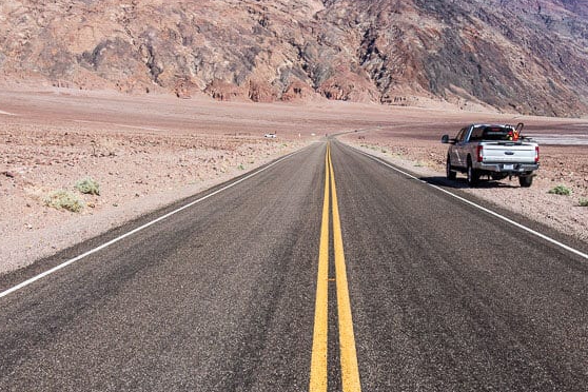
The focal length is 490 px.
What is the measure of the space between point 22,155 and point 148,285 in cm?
2290

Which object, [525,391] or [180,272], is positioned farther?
[180,272]

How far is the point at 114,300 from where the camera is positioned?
5.88 meters

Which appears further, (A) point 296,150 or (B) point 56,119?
(B) point 56,119

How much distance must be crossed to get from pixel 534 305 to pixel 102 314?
4.74m

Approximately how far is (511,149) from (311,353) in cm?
1356

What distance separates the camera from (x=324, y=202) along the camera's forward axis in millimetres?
12909

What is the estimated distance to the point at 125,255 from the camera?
8.03 meters

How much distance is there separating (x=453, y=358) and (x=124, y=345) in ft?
9.67

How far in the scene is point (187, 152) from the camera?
35.0m

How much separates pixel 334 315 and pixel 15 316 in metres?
3.39

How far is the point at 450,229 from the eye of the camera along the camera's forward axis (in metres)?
9.42

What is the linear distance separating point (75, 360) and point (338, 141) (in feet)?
189

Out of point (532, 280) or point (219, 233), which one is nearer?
point (532, 280)

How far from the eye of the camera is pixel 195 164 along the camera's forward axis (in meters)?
26.9

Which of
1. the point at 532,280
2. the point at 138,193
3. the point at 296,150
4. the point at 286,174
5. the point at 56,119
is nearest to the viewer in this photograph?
the point at 532,280

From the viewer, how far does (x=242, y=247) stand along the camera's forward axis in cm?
824

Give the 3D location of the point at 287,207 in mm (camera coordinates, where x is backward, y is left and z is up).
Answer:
(-12357, 150, -278)

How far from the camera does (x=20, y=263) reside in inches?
314

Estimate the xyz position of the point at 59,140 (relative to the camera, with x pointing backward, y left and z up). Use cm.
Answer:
(-3852, 1741, 415)

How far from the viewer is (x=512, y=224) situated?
9935 mm

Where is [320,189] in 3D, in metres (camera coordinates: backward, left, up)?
(-15.87, -0.90, 0.22)

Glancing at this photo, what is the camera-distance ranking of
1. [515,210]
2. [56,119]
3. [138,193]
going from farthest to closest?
[56,119] > [138,193] > [515,210]
